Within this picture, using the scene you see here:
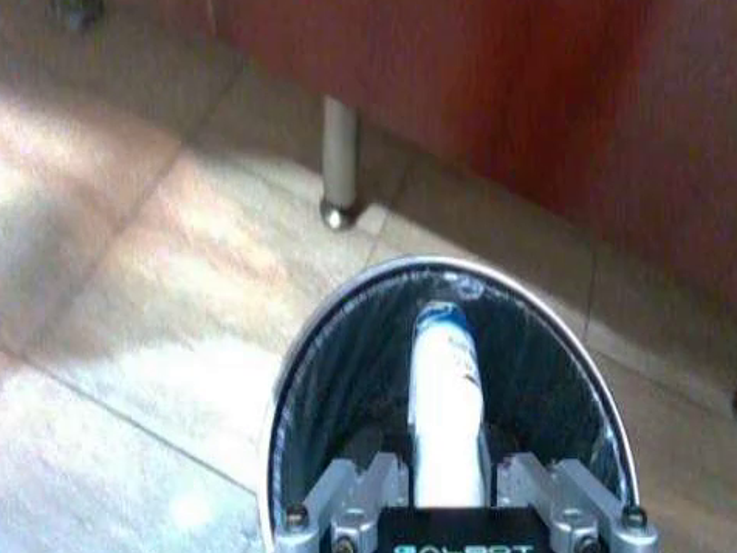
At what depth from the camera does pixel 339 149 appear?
0.662 metres

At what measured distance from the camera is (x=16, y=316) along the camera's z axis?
61.9 centimetres

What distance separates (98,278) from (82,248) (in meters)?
0.041

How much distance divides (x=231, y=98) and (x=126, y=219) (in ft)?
0.707

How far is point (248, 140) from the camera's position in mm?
773

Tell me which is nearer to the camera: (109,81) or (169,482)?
(169,482)

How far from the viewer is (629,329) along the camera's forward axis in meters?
0.692

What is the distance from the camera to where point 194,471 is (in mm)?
560

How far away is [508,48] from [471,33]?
0.033 meters

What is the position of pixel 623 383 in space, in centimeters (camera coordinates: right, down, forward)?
(34.6, 10.9, 65.4)

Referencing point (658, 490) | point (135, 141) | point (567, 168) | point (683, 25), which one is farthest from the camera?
point (135, 141)

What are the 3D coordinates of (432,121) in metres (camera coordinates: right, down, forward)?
(0.063, -0.113, 0.492)

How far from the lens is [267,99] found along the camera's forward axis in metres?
0.813

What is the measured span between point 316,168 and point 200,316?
0.780 feet

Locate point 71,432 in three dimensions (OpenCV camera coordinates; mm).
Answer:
(-312, 125, 567)

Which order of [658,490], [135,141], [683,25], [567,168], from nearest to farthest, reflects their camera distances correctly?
[683,25] < [567,168] < [658,490] < [135,141]

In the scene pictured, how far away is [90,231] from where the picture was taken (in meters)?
0.678

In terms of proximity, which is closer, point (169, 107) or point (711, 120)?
point (711, 120)

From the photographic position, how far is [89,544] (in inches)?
20.55

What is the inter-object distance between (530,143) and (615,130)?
0.245 ft

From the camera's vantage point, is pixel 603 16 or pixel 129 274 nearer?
pixel 603 16

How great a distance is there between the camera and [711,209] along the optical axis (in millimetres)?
415

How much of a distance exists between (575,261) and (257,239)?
46.0cm
